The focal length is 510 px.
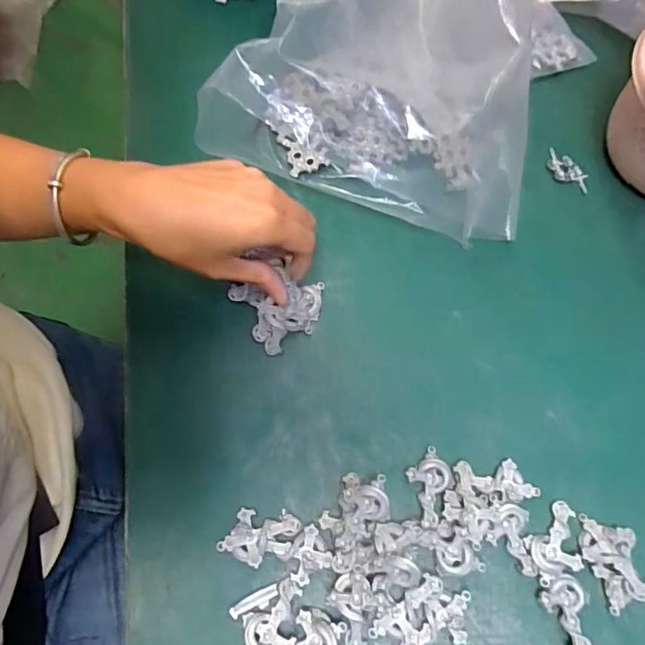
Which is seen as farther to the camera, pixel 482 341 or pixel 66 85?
pixel 66 85

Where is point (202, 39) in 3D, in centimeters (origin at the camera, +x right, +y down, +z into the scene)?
(-12.0, -28.3, 49.8)

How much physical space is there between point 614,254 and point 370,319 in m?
0.20

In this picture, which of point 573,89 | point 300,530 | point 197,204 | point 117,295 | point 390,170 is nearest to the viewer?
point 197,204

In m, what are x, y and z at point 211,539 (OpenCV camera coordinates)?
(-0.072, 0.139, 0.330)

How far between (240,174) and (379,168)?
16.0 centimetres

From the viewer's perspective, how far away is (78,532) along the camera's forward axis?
16.09 inches

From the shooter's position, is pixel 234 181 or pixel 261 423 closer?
pixel 234 181

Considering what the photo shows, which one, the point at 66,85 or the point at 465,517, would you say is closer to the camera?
the point at 465,517

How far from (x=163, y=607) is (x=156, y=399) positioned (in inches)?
5.05

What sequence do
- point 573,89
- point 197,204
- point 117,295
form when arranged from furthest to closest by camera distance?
point 117,295 → point 573,89 → point 197,204

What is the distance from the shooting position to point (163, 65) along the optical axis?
535mm

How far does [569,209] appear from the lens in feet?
1.43

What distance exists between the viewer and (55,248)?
1.12 metres

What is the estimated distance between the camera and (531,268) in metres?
0.42

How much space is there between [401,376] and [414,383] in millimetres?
10

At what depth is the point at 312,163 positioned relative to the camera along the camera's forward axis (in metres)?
0.42

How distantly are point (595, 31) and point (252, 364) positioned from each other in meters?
0.45

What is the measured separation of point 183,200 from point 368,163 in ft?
0.63

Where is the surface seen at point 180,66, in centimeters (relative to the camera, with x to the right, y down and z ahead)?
(-15.2, -27.3, 53.1)

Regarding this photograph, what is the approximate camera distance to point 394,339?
0.39 meters

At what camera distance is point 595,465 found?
370 mm

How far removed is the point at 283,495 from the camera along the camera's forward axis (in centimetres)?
34.1
